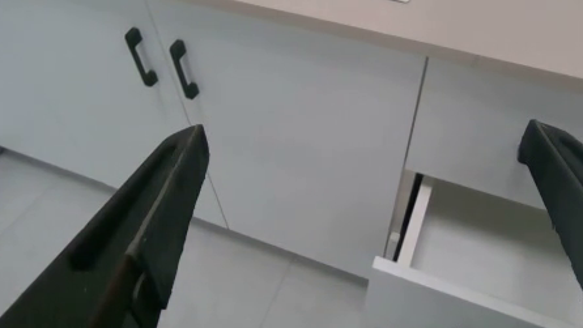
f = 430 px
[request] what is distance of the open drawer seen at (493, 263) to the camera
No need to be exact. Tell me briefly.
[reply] In camera coordinates, the open drawer seen at (493, 263) has a depth of 0.70 metres.
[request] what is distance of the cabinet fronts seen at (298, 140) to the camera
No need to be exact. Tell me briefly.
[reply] In camera coordinates, the cabinet fronts seen at (298, 140) has a depth of 0.67 metres.
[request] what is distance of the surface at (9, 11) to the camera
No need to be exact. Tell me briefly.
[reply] In camera coordinates, the surface at (9, 11) has a depth of 0.72 metres.
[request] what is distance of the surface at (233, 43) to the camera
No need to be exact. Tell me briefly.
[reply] In camera coordinates, the surface at (233, 43) has a depth of 0.56 metres.
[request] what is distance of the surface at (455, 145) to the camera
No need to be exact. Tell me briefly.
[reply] In camera coordinates, the surface at (455, 145) has a depth of 0.54 metres.
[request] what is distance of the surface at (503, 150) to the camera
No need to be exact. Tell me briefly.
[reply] In camera coordinates, the surface at (503, 150) has a depth of 0.52 metres.
